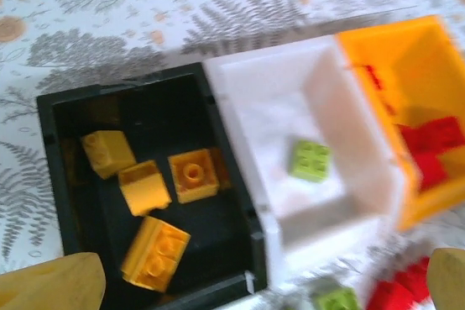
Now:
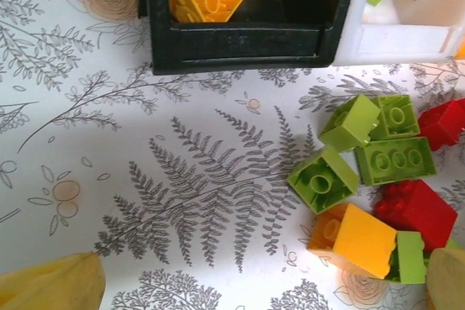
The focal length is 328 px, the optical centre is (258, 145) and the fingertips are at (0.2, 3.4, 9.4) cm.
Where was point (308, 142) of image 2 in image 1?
out of view
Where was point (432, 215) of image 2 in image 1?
out of view
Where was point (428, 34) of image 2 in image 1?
[361, 229]
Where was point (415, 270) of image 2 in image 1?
out of view
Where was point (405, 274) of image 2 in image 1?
out of view
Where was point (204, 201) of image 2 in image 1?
out of view
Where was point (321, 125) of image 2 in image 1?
out of view
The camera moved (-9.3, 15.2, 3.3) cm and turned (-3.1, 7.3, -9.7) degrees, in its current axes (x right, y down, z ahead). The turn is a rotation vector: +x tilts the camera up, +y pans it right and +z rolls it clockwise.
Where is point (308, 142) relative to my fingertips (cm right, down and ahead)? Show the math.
Same point in image 1: out of view, so can't triangulate
Estimated depth ≈ 23.6 cm
Right of the camera = (x - centre x) × depth / focal length = (308 - 258) × 23.6 / 328 = 3.6 cm
Down from the camera = (y - centre y) × depth / focal length = (142 - 145) × 23.6 / 328 = -0.2 cm
From the fingertips = (right, down, depth) - fingertips = (3.6, -0.2, 23.6) - (0.2, 3.4, 9.4) = (3.4, -3.6, 14.2) cm
Between the fingers? no
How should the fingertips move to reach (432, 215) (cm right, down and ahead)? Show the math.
Same point in image 1: out of view, so can't triangulate
Estimated depth ≈ 21.7 cm
Right of the camera = (x - centre x) × depth / focal length = (432 - 258) × 21.7 / 328 = 11.5 cm
Down from the camera = (y - centre y) × depth / focal length = (215 - 145) × 21.7 / 328 = 4.6 cm
From the fingertips = (right, down, depth) - fingertips = (11.5, 4.6, 21.7) - (0.2, 3.4, 9.4) = (11.3, 1.2, 12.3) cm
Between the fingers? no
